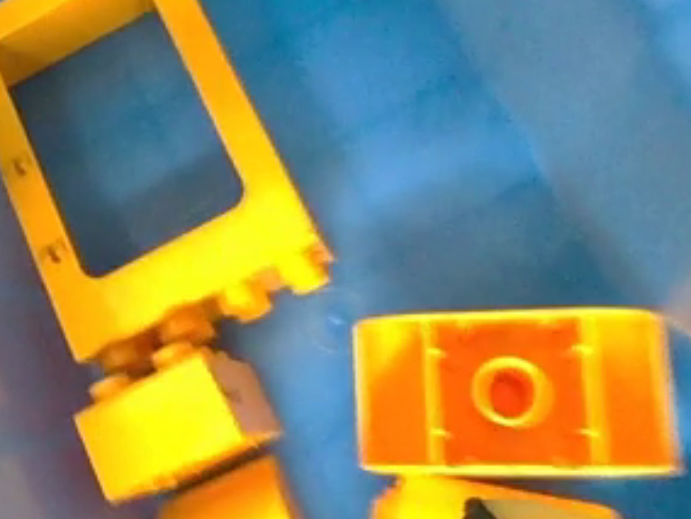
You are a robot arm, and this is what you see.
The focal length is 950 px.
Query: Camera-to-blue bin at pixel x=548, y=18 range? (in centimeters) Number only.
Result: 18.1
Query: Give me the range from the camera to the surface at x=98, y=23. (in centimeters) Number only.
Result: 25.4
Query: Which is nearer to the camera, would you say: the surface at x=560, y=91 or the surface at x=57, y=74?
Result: surface at x=560, y=91
